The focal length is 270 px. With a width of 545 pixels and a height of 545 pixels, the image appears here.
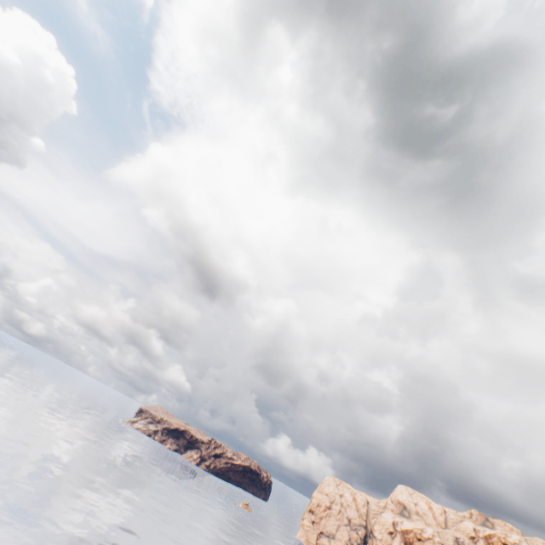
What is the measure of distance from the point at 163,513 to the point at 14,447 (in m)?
37.6

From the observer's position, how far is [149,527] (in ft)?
189

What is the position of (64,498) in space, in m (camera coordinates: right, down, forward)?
(-39.09, 42.44, 51.16)

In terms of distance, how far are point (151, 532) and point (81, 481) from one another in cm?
1991

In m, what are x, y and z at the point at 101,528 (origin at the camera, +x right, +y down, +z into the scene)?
(-30.31, 45.43, 48.38)

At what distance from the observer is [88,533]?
4512cm

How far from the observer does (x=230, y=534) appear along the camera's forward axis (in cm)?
7919

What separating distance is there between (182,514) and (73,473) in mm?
31064

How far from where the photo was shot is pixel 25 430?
2857 inches

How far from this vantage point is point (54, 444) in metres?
73.8

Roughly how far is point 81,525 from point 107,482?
86.5ft

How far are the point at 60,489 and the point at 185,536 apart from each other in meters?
29.6

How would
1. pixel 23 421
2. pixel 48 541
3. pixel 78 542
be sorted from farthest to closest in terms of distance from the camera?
1. pixel 23 421
2. pixel 78 542
3. pixel 48 541

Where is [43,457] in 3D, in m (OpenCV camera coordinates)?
(-52.79, 42.61, 62.69)

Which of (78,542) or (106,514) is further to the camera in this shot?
(106,514)

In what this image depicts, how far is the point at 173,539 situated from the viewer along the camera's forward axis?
58281 mm

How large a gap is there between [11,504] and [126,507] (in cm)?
2642

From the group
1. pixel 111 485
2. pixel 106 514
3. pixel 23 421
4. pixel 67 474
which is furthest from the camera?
pixel 23 421

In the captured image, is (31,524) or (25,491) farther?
(25,491)

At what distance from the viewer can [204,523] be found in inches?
3027

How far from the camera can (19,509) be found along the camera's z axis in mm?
41656

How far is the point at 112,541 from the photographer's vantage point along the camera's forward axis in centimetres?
4650

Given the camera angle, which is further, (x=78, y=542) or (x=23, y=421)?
(x=23, y=421)
